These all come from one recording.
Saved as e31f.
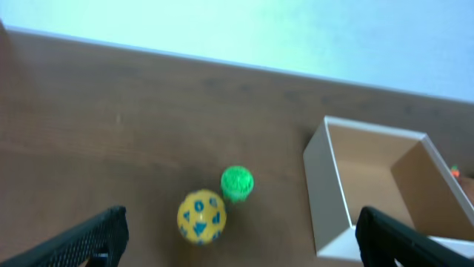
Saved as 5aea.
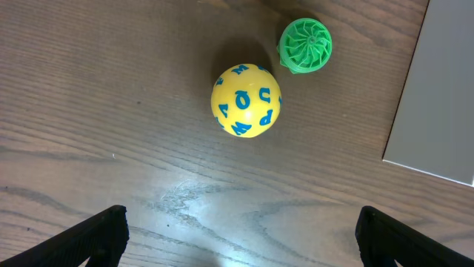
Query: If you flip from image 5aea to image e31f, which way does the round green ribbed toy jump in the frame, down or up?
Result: down
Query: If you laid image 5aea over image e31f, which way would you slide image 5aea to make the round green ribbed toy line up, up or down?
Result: down
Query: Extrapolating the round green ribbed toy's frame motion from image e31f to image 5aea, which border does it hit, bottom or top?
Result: top
